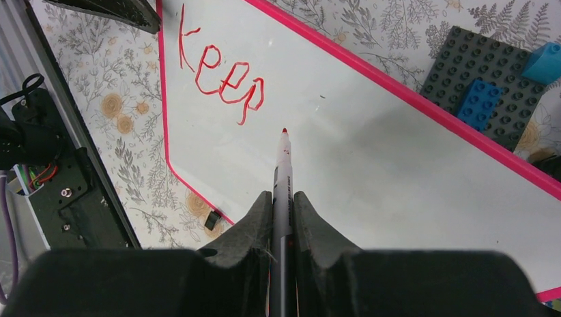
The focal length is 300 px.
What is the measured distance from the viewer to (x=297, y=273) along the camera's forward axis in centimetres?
8.9

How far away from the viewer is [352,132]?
198 mm

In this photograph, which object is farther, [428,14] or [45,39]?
[45,39]

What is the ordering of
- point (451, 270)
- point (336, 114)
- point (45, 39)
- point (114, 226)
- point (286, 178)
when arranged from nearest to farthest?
point (451, 270) < point (286, 178) < point (336, 114) < point (114, 226) < point (45, 39)

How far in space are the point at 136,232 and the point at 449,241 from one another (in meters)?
0.41

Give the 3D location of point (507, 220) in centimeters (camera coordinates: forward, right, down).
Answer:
(17.1, 13.4, 3.7)

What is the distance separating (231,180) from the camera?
32.5 cm

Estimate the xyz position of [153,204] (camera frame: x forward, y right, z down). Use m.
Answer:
(0.442, -0.190, 0.068)

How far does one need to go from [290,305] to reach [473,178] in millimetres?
141

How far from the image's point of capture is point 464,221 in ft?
0.61

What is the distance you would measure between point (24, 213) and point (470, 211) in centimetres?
62.0

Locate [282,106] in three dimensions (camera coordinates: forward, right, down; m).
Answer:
(0.221, 0.001, -0.039)

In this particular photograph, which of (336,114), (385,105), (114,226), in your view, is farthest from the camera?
(114,226)

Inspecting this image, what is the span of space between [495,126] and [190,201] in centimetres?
41.1

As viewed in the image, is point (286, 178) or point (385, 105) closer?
point (286, 178)

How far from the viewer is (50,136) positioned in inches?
17.80

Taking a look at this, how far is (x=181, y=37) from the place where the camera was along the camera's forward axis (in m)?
0.25

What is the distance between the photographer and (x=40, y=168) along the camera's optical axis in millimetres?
469

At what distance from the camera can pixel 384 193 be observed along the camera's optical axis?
21.0cm

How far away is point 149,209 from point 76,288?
0.45 meters

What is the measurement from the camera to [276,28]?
0.19 meters

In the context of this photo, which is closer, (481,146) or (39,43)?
(481,146)

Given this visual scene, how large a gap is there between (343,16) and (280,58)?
260mm
